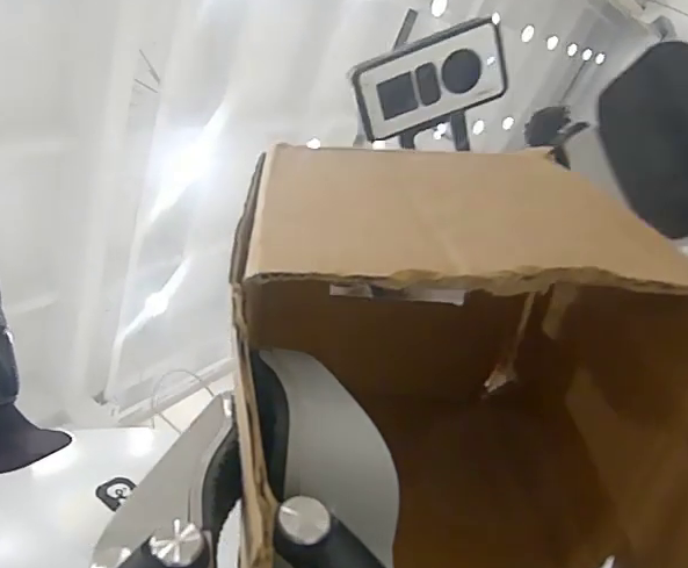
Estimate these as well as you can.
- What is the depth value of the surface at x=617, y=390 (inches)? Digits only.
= 6.1
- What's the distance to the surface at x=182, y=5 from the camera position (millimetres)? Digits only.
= 4198
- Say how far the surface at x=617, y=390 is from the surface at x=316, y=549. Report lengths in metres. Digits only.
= 0.106
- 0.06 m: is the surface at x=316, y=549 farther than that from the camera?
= Yes.
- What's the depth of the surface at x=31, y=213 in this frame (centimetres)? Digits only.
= 384.5
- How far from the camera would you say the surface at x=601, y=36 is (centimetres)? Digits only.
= 838.2
